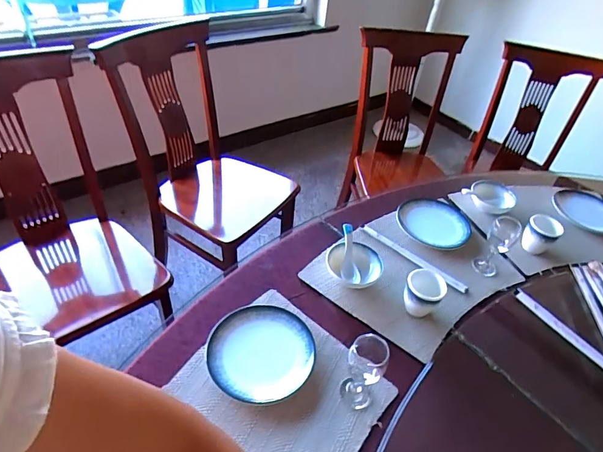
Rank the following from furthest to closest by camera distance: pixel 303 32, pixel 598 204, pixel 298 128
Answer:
pixel 298 128
pixel 303 32
pixel 598 204

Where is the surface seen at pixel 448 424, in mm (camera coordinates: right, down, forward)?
(273, 368, 747)

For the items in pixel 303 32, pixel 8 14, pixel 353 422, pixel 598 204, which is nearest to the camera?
pixel 353 422

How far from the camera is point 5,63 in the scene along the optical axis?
1.141m

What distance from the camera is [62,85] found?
3.714 feet

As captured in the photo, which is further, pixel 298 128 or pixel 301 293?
pixel 298 128

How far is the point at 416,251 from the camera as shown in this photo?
3.052ft

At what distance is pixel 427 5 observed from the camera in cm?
252.8

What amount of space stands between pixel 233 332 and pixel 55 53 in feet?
3.344

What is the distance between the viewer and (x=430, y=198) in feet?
3.454

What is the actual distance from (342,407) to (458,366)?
251mm

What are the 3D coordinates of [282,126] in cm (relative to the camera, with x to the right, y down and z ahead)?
(-12.5, -67.9, 279.4)

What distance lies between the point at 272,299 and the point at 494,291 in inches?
18.93

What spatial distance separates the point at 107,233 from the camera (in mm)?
1392

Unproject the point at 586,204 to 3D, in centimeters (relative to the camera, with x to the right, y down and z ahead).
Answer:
(80.8, -6.1, 112.8)

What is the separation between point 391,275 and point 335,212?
22.0 centimetres

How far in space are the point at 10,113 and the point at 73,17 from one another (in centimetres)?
162.4

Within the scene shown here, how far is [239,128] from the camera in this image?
257.5 cm

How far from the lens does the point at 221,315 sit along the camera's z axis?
0.734 metres

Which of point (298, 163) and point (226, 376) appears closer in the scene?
point (226, 376)

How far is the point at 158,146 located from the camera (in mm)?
2024

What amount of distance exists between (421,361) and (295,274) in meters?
0.295

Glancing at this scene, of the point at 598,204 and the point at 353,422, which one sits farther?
the point at 598,204
